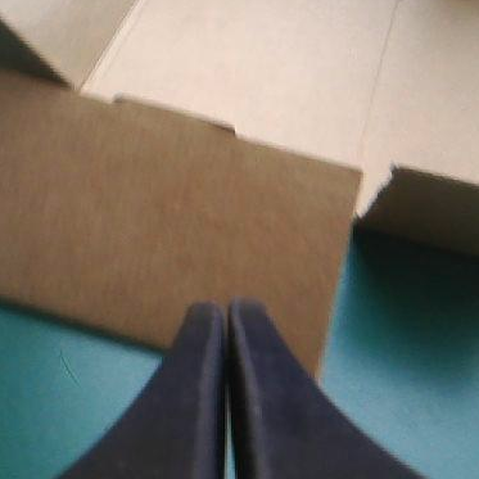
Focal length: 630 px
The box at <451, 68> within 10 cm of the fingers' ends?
nope

